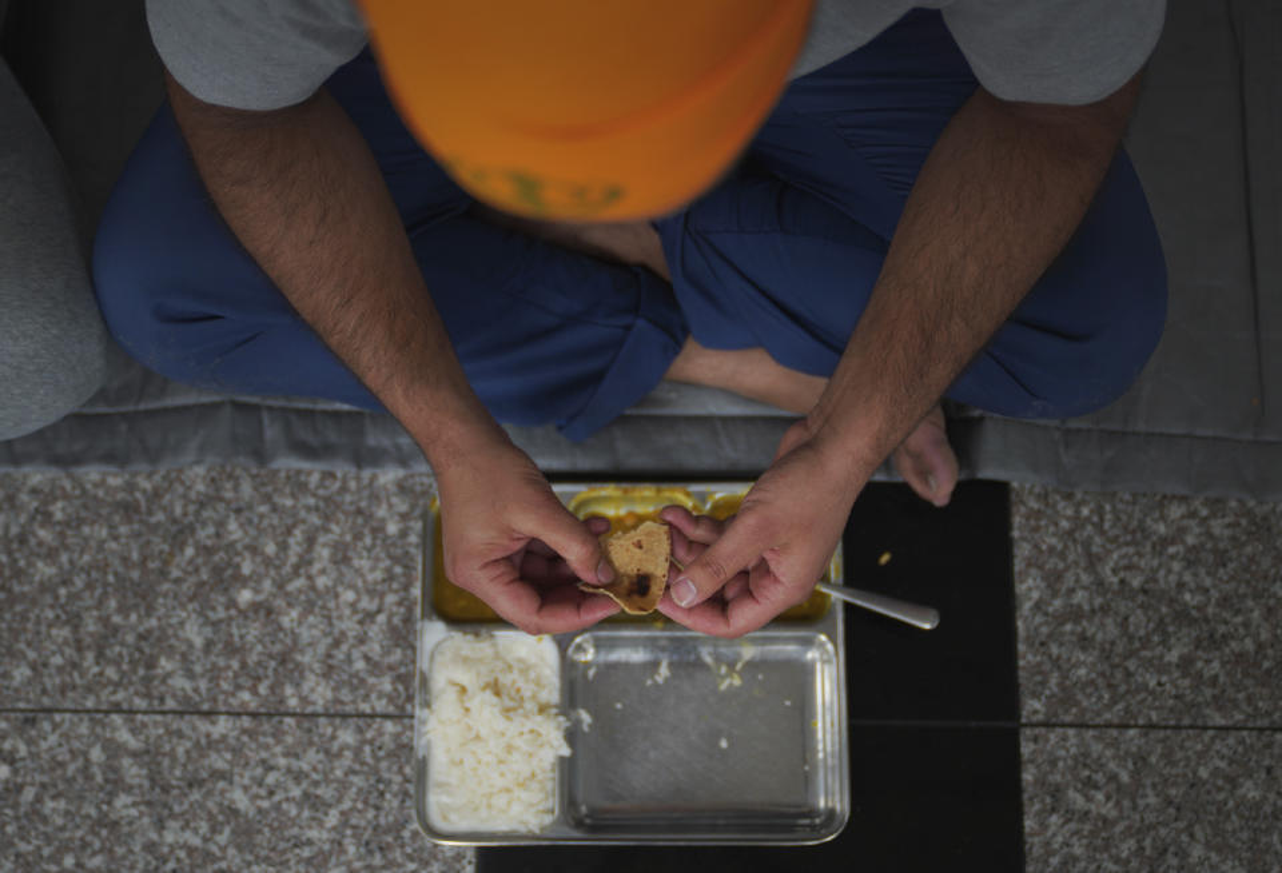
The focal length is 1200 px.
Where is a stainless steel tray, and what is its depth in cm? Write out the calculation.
Position in the image: (679, 726)
Edge pixels: (418, 698), (843, 742)
Apparent size = √((843 - 418)² + (742 - 698)²) = 427 px
Actual size ≈ 29.3 cm
Distance = focal length · actual size / apparent size = 1200 · 29.3 / 427 = 82.3 cm
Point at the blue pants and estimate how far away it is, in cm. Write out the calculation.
Position in the image: (630, 317)
Edge pixels: (102, 284), (1159, 244)
Apparent size = √((1159 - 102)² + (284 - 244)²) = 1058 px
Actual size ≈ 67.0 cm
Distance = focal length · actual size / apparent size = 1200 · 67.0 / 1058 = 76.0 cm
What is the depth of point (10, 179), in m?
0.760
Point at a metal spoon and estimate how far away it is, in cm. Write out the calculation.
Position in the image: (884, 605)
Edge pixels: (816, 585), (938, 621)
Apparent size = √((938 - 816)² + (621 - 585)²) = 127 px
Actual size ≈ 8.6 cm
Distance = focal length · actual size / apparent size = 1200 · 8.6 / 127 = 81.3 cm
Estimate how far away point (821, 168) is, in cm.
76.1
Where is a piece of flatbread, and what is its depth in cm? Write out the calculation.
Position in the image: (637, 567)
Edge pixels: (624, 610), (651, 522)
Apparent size = √((651 - 624)² + (610 - 522)²) = 92 px
Actual size ≈ 5.6 cm
Distance = focal length · actual size / apparent size = 1200 · 5.6 / 92 = 73.0 cm
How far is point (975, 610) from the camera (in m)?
0.882
